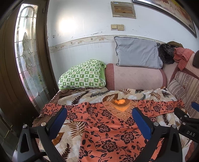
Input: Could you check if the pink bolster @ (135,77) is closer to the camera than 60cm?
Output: No
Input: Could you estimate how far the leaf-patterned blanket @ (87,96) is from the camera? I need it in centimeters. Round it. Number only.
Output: 69
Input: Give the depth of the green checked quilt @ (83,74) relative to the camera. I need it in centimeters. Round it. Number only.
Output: 75
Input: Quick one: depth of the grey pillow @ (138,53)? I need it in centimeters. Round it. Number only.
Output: 76
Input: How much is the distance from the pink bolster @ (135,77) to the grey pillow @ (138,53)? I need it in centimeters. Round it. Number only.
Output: 30
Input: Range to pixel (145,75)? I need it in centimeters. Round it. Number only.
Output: 74
